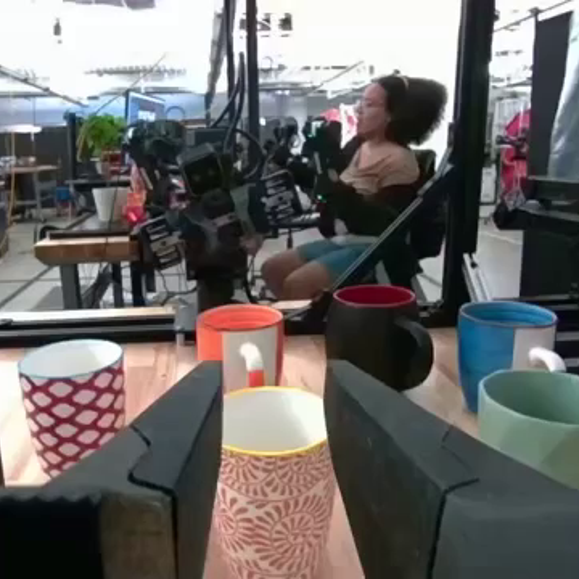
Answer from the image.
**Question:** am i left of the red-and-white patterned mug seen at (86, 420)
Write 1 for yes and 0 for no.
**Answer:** 0

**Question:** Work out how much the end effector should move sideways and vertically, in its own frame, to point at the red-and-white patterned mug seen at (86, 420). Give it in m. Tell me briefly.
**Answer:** Go 0.124 m left and 0.172 m down.

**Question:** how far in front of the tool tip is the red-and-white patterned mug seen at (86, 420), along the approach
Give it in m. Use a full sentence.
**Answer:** The axial distance from the jaws to the red-and-white patterned mug seen at (86, 420) is 0.244 m.

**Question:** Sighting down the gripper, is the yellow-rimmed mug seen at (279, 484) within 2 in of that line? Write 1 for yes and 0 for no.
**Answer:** 0

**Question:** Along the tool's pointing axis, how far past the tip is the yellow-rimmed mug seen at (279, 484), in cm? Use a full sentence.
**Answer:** Looking down the gripper's axis, the fingertips are behind the yellow-rimmed mug seen at (279, 484) by 12.5 cm.

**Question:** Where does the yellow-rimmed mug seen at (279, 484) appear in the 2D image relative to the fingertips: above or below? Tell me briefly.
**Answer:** In the 2D image, the yellow-rimmed mug seen at (279, 484) is below the fingertips.

